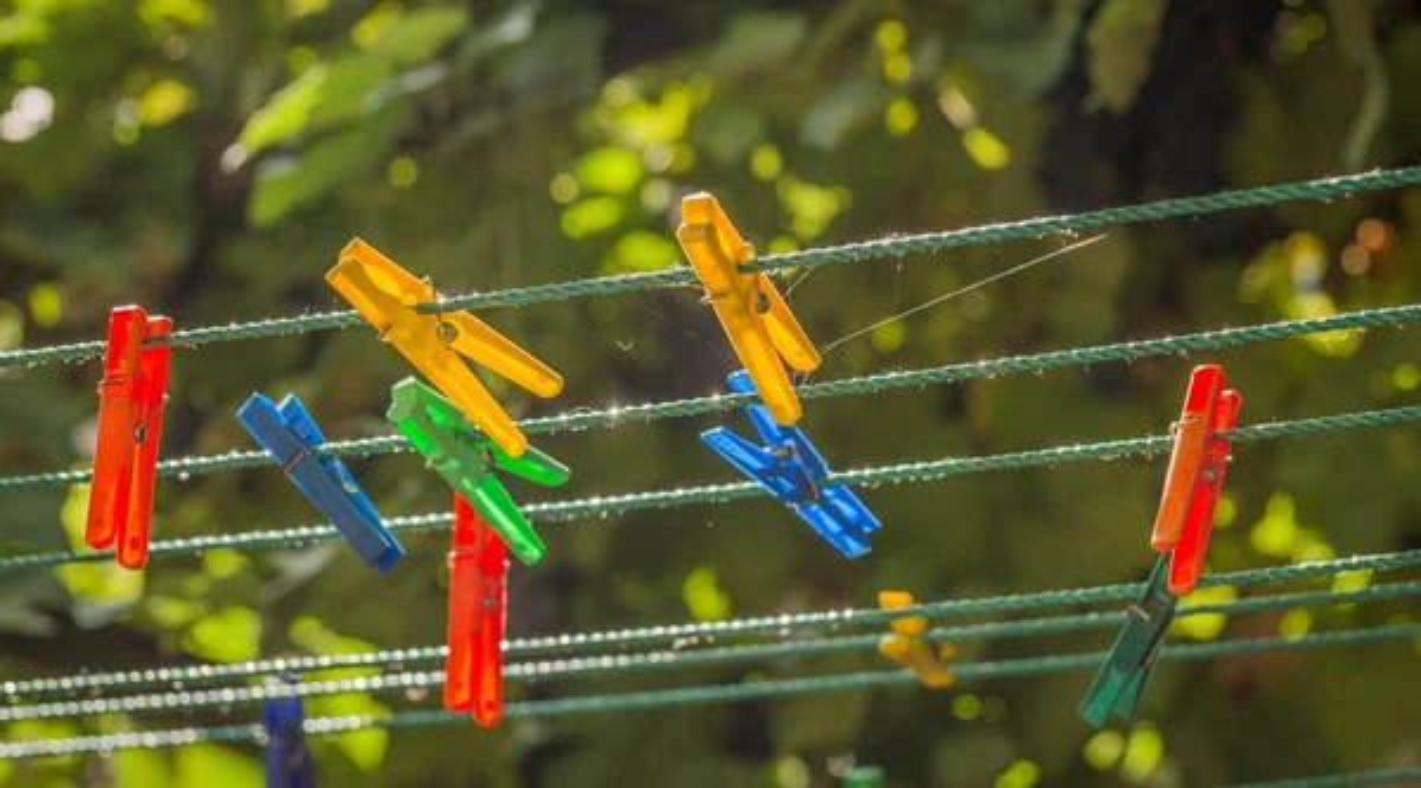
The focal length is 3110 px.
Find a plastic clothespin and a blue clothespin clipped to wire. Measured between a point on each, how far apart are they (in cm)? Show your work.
Plastic clothespin: at (129, 436), depth ≈ 94.1 cm
Blue clothespin clipped to wire: at (794, 476), depth ≈ 94.0 cm
Difference across the image ≈ 20.2 cm
Depth difference = 94.1 − 94.0 = 0.1 cm
Straight-line distance = √(difference across the image² + depth difference²) = √(20.2² + 0.1²) = 20.2 cm
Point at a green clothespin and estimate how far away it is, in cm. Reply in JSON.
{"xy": [472, 462], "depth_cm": 92.9}
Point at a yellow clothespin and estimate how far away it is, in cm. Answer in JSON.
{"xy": [441, 341], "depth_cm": 90.4}
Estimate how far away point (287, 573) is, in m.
1.24
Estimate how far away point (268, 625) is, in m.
1.24
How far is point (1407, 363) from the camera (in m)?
1.20
